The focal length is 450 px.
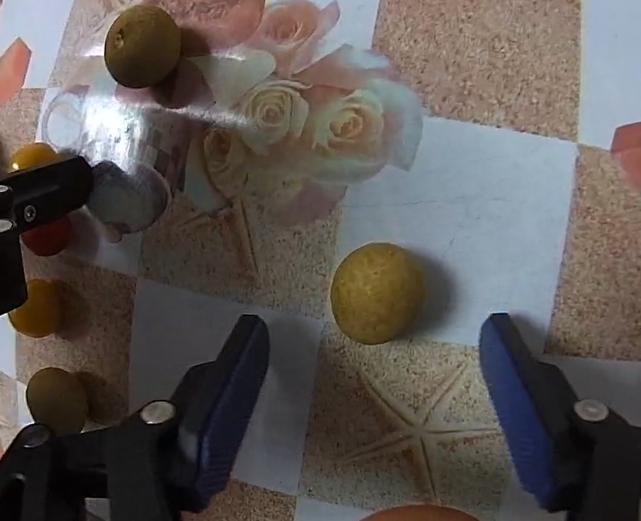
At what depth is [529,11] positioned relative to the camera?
0.113m

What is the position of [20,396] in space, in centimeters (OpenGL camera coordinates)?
(-13.7, -6.5, -16.3)

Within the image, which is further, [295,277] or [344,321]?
[295,277]

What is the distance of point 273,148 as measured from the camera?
132mm

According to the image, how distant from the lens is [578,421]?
0.069 metres

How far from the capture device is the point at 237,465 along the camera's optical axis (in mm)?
141

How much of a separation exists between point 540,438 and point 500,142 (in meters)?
0.083

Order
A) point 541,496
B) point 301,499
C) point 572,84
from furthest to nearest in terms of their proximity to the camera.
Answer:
point 301,499, point 572,84, point 541,496

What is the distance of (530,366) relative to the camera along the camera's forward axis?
90 millimetres

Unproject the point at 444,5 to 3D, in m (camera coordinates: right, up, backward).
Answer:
(0.037, 0.079, -0.119)

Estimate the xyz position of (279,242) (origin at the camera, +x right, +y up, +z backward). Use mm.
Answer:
(-12, 5, -133)

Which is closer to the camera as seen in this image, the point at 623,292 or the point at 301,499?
the point at 623,292

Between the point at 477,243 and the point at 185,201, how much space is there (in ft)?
0.298

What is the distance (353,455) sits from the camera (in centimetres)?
13.2

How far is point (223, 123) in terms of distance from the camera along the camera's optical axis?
0.135 metres

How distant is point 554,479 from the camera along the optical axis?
2.46 inches

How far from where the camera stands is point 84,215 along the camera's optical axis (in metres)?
0.149

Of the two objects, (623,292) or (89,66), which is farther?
(89,66)

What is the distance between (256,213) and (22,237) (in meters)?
0.092

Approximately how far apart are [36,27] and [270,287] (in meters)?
0.162

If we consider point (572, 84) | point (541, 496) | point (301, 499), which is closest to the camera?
point (541, 496)

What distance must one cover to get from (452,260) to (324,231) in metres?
0.038

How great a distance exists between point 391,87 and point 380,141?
1.7 cm
